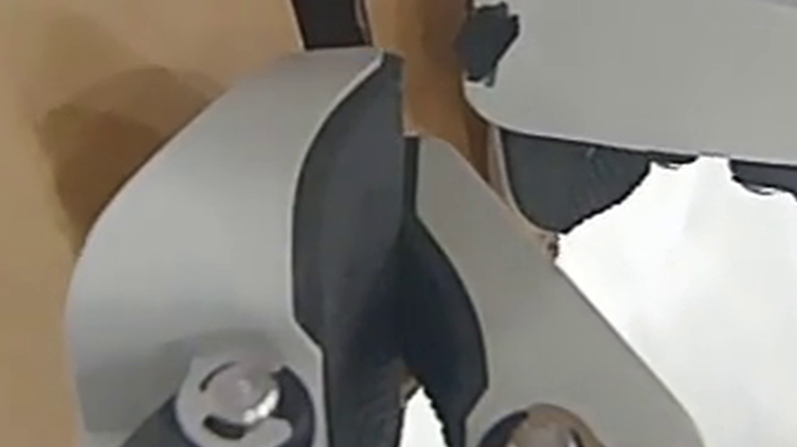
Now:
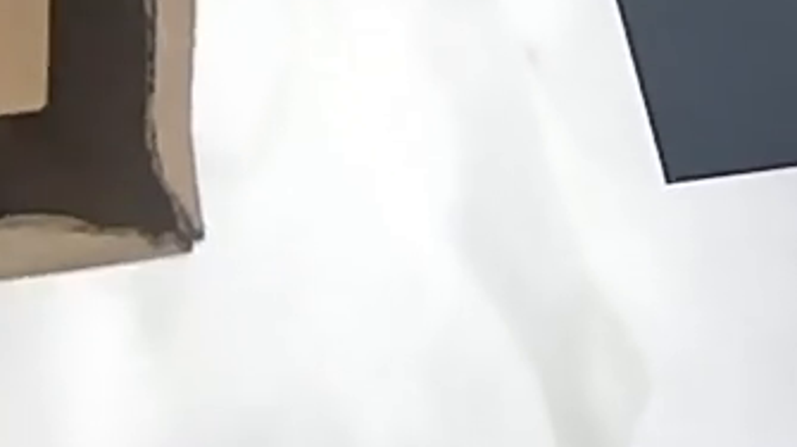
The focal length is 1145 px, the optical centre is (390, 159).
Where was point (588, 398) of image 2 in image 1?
[786, 434]
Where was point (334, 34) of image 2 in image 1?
hidden
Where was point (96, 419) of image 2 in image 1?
out of view
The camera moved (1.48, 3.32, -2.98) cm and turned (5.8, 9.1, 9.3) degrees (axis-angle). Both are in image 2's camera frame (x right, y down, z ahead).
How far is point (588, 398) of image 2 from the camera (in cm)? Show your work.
Match in image 1: (786, 434)
Lens distortion: small
With the camera's turn undone = (786, 434) rotated by (-5.8, -9.1, -9.3) degrees = (647, 492)
Disparity in y = 492 - 398 = 94 px
Pixels from centre = 492 - 159 = 333 px
Depth = (focal length * move down - pixels from centre * move ahead) / disparity = (1145 * 3.32 - 333 * (-2.98)) / 94 = (3801.4 - (-992.34)) / 94 = 4793.74 / 94 = 51.0 cm
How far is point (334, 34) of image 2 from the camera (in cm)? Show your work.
Match in image 1: hidden, so can't triangulate
Depth by eye: about 37.6 cm
